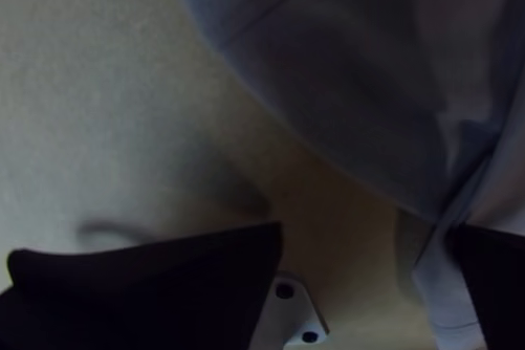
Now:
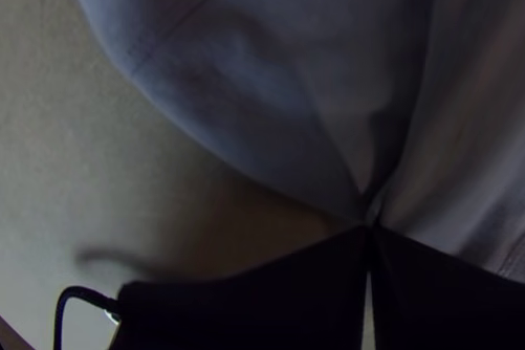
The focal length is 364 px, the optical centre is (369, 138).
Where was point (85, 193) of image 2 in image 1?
[103, 160]
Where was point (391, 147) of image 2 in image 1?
moved
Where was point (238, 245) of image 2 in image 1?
hidden
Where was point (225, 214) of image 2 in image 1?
[259, 200]
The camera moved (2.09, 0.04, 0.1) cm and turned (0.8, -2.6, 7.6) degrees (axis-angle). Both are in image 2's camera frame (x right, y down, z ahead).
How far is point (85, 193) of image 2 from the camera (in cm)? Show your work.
Match in image 1: (103, 160)
Lens distortion: too large to triangulate
Estimated depth ≈ 10.7 cm
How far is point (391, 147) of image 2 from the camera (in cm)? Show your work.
Match in image 1: it moved, so can't triangulate
Estimated depth ≈ 10.3 cm
